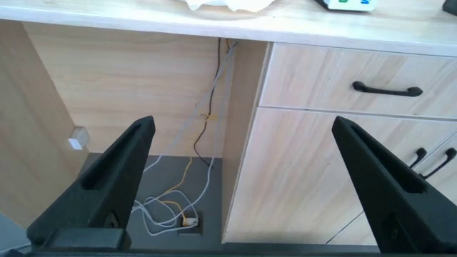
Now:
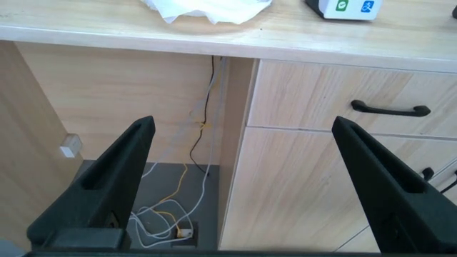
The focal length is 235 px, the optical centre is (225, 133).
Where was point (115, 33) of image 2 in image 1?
[145, 18]
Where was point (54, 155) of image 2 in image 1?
[62, 147]
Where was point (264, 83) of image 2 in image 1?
[276, 65]
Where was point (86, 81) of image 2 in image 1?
[96, 73]
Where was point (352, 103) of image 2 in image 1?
[353, 84]
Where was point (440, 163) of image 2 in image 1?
[432, 144]
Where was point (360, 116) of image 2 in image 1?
[361, 96]
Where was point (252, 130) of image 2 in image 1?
[263, 111]
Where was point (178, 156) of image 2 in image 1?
[183, 149]
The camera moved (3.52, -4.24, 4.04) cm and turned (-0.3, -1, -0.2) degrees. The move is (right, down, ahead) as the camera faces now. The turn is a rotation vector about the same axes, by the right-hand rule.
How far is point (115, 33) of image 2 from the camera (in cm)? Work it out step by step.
In image 1: (145, 18)
Lens distortion: small
Corrected for the turn = (145, 18) rotated by (0.3, 1, 0.2) degrees = (150, 17)
Parallax in x = 150 - 115 = 35 px
Pixels from centre = 150 - 225 = -75 px
Depth = (focal length * move right - pixels from centre * move ahead) / parallax = (235 * 3.52 - (-75) * 4.04) / 35 = (827.2 - (-303)) / 35 = 1130.2 / 35 = 32.3 cm
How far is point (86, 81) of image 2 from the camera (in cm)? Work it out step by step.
In image 1: (96, 73)
Lens distortion: small
Corrected for the turn = (96, 73) rotated by (0.3, 1, 0.2) degrees = (101, 72)
Parallax in x = 101 - 86 = 15 px
Pixels from centre = 101 - 225 = -124 px
Depth = (focal length * move right - pixels from centre * move ahead) / parallax = (235 * 3.52 - (-124) * 4.04) / 15 = (827.2 - (-500.96)) / 15 = 1328.16 / 15 = 88.5 cm
